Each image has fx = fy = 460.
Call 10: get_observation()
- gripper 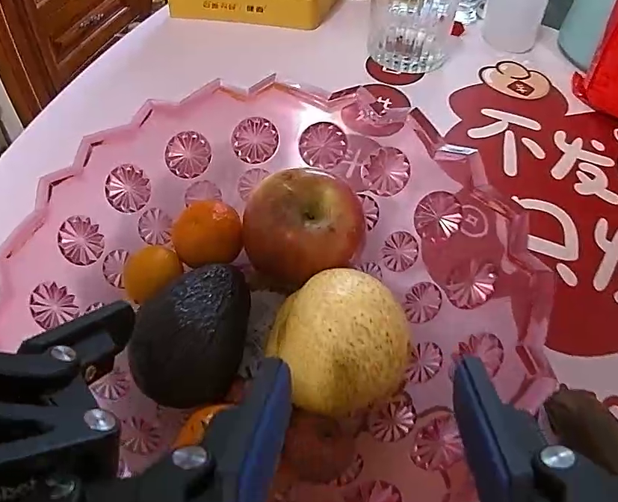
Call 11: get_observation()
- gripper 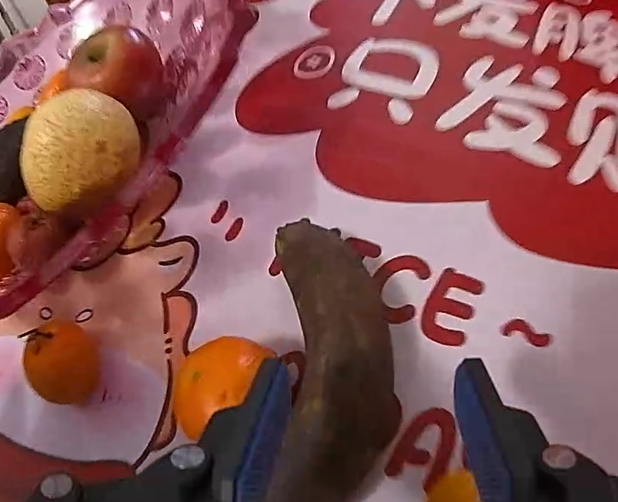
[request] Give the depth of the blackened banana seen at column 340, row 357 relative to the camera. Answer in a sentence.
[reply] I'd estimate 15.1 centimetres.
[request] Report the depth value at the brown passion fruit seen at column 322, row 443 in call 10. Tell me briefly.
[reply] About 17.9 centimetres.
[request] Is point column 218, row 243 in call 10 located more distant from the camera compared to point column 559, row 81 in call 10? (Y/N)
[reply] N
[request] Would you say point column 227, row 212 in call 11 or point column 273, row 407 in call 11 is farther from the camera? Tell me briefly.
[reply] Point column 227, row 212 in call 11, by depth.
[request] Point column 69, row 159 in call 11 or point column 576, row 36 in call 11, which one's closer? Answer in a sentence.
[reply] Point column 69, row 159 in call 11 sits closer.
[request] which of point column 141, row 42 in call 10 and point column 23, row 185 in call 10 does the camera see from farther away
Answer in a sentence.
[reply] It would be point column 141, row 42 in call 10.
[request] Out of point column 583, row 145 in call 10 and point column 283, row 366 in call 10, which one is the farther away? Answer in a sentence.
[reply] I think point column 583, row 145 in call 10.
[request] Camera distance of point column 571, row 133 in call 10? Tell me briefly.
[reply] Maybe 35.1 centimetres.
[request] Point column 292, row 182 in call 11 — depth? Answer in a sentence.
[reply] The camera is 22.9 centimetres from point column 292, row 182 in call 11.
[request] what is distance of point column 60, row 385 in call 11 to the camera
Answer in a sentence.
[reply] The depth is 17.8 centimetres.
